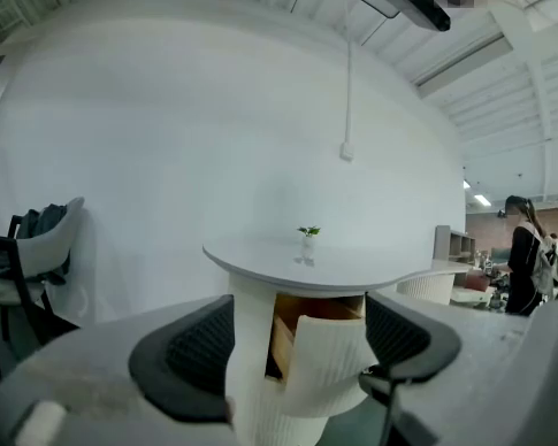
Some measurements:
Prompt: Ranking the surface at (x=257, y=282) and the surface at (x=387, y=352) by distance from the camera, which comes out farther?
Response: The surface at (x=257, y=282).

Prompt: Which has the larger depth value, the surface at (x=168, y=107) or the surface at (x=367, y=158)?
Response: The surface at (x=367, y=158).

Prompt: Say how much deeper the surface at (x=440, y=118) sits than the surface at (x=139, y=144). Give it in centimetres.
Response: Roughly 66.3 cm.

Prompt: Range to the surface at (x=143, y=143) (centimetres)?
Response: Roughly 65.3 cm.

